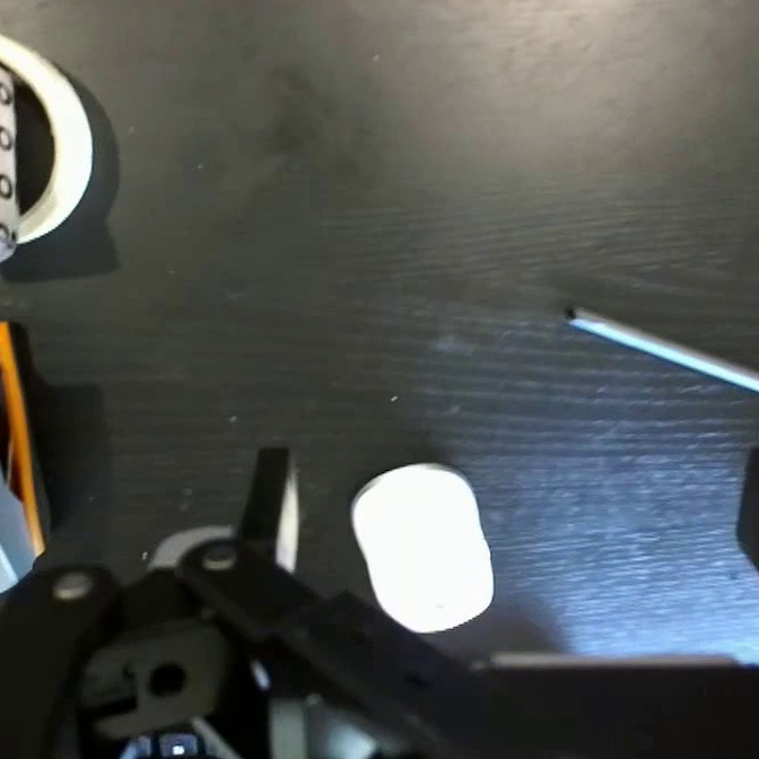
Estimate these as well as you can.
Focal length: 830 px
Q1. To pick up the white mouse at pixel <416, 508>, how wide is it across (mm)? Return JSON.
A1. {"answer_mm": 61}

